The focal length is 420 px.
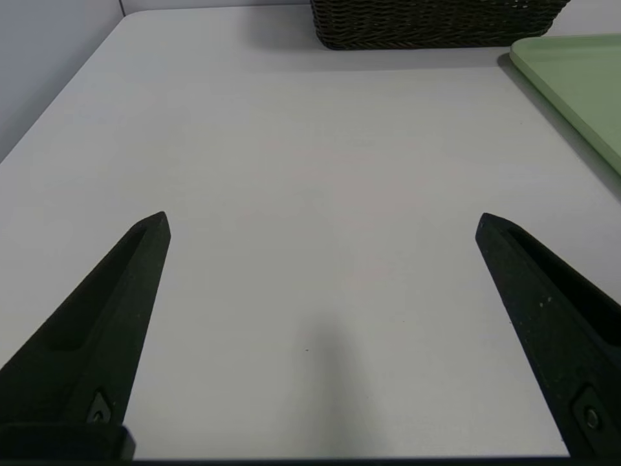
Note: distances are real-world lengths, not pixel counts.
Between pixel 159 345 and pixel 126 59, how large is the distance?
36.4cm

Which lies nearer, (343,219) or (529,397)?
(529,397)

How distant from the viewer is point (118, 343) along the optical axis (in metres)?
0.082

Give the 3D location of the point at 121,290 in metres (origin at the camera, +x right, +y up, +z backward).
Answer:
(-0.040, -0.012, -0.085)

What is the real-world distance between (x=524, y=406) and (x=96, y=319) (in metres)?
0.172

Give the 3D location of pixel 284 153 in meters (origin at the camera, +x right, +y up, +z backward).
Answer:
(-0.019, 0.058, -0.308)

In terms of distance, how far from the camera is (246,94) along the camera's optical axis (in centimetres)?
37.6

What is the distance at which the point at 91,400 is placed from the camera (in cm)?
7.0

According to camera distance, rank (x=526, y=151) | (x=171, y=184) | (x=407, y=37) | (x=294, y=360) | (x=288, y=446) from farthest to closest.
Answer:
(x=407, y=37) → (x=526, y=151) → (x=171, y=184) → (x=294, y=360) → (x=288, y=446)

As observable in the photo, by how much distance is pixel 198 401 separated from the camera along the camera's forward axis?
17.7 cm

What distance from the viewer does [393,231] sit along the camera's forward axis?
25.0cm

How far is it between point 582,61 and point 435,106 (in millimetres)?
175

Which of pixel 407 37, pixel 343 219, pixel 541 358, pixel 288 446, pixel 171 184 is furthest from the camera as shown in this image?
pixel 407 37

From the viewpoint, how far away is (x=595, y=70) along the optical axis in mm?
396

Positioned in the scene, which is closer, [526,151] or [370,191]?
[370,191]

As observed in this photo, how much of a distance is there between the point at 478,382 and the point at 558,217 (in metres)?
0.130

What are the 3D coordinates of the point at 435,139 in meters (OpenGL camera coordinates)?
(0.094, 0.071, -0.320)

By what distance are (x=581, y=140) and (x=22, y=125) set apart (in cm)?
46.0

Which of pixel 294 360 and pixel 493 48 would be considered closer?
pixel 294 360

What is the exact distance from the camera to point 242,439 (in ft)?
0.546

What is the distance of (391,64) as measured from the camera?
0.417 meters

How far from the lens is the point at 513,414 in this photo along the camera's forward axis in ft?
0.571
